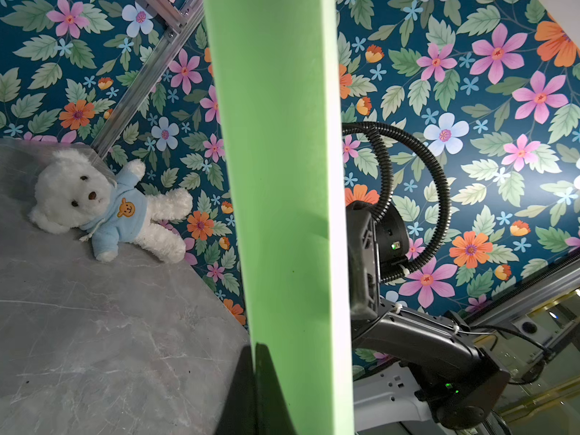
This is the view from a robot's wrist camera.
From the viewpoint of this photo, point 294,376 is 7.7 centimeters away.
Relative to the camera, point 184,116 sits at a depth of 65.2 centimeters.
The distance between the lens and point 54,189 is 37.7 centimeters.
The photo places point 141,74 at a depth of 61.0 centimeters.
